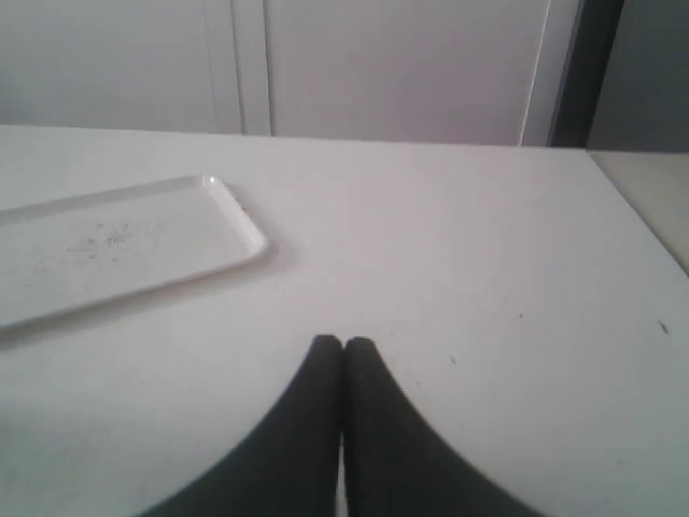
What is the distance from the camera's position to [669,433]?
1.065 ft

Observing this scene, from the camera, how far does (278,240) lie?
50.9 centimetres

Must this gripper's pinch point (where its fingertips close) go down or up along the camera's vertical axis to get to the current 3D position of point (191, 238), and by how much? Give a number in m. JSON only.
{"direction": "up", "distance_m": 0.029}

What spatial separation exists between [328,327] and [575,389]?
0.571ft

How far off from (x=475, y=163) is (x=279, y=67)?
59.5 cm

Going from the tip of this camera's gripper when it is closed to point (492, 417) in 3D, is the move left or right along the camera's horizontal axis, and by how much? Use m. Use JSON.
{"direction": "right", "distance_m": 0.094}

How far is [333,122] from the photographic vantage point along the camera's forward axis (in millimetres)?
1157

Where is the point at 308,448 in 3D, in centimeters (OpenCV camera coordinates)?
(-0.5, 2.9, 7.3)

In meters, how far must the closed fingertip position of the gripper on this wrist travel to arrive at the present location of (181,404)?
0.25

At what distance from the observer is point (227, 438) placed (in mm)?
317

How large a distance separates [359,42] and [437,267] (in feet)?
2.38

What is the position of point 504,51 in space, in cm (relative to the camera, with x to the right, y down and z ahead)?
(31.6, -36.1, 104.3)

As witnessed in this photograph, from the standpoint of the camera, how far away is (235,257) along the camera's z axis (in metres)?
0.48

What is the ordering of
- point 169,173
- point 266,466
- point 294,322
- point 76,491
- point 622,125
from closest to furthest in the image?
point 266,466 < point 76,491 < point 294,322 < point 169,173 < point 622,125

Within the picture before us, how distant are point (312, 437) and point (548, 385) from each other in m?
0.32

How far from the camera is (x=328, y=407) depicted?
0.282 feet

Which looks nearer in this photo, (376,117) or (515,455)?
(515,455)

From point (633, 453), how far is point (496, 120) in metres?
0.90

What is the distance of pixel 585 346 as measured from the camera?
0.39 metres

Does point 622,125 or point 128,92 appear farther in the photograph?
point 128,92

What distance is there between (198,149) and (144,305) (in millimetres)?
326

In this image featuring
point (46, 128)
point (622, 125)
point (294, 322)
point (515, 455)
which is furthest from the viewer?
point (622, 125)

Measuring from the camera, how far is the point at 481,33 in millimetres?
1030

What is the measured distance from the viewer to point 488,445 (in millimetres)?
315

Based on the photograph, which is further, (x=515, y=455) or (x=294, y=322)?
(x=294, y=322)

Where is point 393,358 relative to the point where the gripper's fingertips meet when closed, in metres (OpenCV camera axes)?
(0.037, 0.055, 0.256)

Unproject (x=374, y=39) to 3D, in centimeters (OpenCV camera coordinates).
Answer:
(6.2, -39.1, 105.8)
